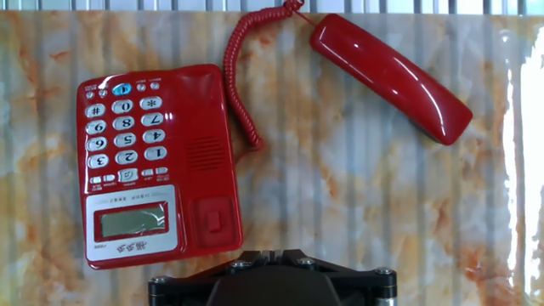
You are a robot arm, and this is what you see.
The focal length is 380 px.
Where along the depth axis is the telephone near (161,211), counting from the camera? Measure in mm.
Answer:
396 millimetres.
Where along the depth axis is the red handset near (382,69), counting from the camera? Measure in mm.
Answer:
403 millimetres.
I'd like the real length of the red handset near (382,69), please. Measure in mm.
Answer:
194 millimetres.
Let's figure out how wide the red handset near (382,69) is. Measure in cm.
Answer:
4.6 centimetres.
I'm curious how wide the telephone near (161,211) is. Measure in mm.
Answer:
162 millimetres.
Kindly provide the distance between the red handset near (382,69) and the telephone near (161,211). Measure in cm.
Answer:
27.3 centimetres.
